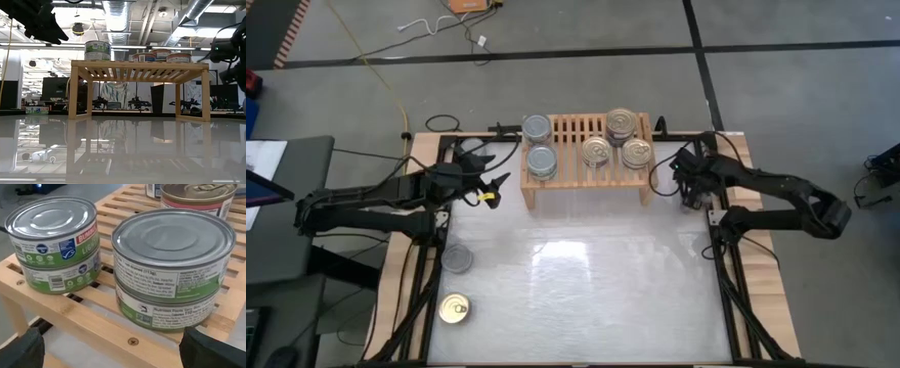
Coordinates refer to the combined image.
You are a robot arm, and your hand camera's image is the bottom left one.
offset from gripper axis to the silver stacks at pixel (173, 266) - 42 millimetres right, 23 millimetres up.
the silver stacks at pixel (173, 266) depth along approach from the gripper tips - 51 millimetres.
